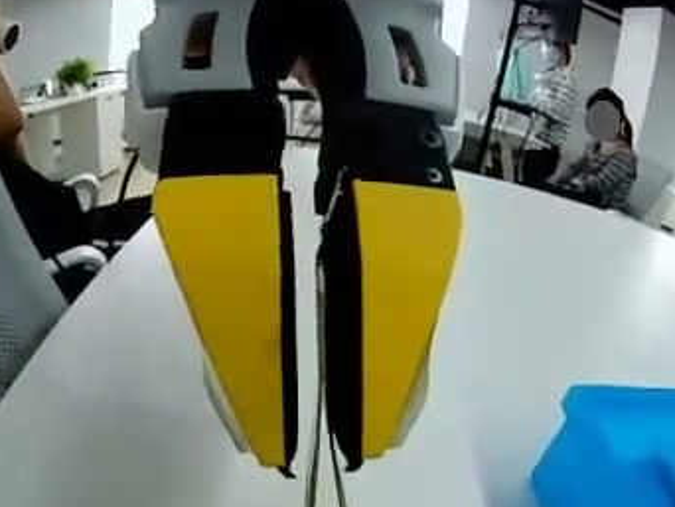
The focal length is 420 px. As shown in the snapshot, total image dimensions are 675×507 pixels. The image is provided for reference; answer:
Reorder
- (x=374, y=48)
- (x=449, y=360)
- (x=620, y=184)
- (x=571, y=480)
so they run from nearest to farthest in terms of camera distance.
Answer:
(x=374, y=48)
(x=571, y=480)
(x=449, y=360)
(x=620, y=184)

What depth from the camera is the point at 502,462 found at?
168 millimetres

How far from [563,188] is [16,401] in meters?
2.285

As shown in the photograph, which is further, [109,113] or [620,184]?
[109,113]

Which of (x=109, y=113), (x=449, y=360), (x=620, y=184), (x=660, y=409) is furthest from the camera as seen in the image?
(x=109, y=113)

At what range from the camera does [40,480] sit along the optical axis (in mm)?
123

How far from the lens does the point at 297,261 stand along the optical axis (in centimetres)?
32.1

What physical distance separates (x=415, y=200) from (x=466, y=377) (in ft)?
0.587

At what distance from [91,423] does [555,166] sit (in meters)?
2.469

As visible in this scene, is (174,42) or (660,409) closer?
(174,42)

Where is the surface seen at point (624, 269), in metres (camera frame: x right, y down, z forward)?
(0.371, -0.001, 0.452)

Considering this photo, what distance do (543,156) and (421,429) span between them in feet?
7.655

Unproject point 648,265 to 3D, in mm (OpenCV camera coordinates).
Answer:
(459, -11, 497)

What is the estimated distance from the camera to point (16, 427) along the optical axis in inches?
5.66

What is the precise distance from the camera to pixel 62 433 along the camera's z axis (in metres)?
0.148

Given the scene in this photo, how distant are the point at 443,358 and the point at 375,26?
19.2 cm

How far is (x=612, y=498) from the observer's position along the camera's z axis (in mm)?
103

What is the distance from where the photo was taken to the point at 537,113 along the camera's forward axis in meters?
1.701

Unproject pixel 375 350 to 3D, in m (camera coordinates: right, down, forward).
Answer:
(0.006, 0.014, 0.061)

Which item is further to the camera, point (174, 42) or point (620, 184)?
point (620, 184)

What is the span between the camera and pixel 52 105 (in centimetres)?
228.0

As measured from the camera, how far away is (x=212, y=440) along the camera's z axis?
0.161 metres

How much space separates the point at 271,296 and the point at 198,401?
147mm
